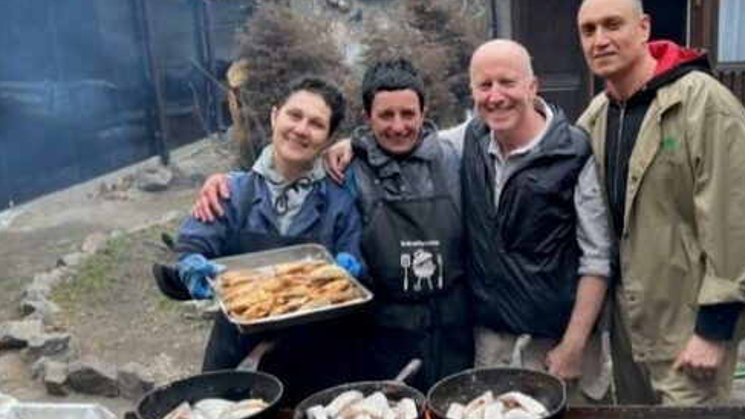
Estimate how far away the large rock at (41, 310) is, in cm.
731.6
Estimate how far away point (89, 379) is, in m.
5.77
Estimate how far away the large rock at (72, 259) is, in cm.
870.3
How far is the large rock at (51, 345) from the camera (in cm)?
637.9
